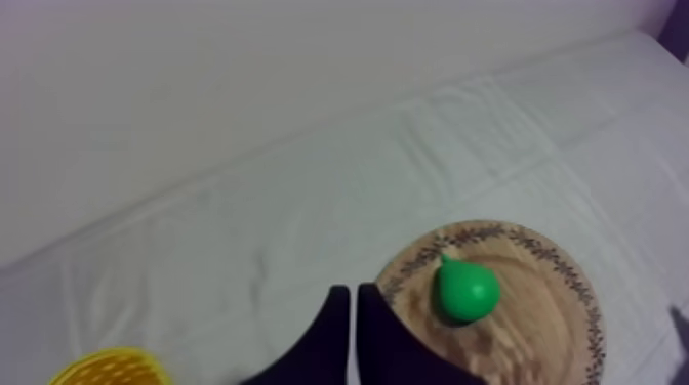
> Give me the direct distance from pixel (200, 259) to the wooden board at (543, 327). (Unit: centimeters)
~48.0 centimetres
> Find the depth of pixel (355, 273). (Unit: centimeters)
~51.9 centimetres
